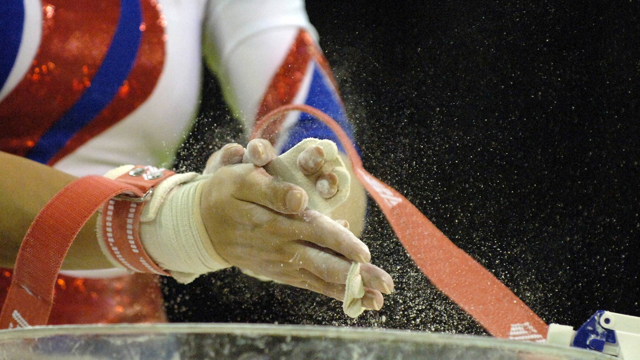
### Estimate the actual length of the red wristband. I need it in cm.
6.5 centimeters

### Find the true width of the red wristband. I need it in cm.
2.5 centimeters

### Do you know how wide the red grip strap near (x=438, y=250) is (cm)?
2.8 centimeters

